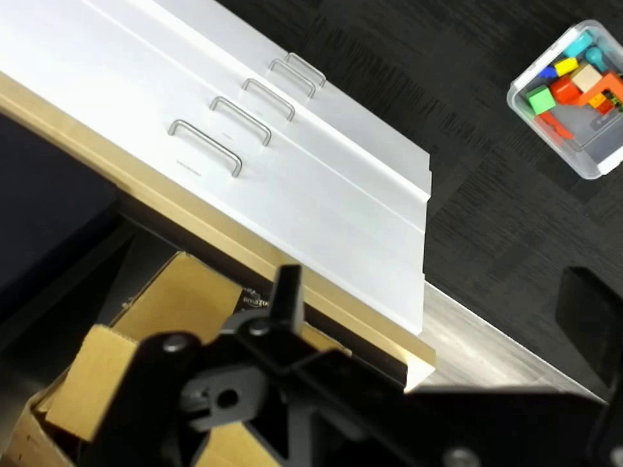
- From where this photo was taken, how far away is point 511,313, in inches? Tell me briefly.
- Point 511,313 appears at a camera distance of 63.5 in.
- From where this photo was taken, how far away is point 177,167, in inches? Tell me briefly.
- Point 177,167 appears at a camera distance of 25.1 in.
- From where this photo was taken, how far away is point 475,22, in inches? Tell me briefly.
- Point 475,22 appears at a camera distance of 47.6 in.
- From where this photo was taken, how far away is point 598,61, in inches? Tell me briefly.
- Point 598,61 appears at a camera distance of 46.0 in.
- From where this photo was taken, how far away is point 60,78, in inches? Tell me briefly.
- Point 60,78 appears at a camera distance of 25.2 in.
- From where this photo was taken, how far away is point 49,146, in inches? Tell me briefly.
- Point 49,146 appears at a camera distance of 21.1 in.
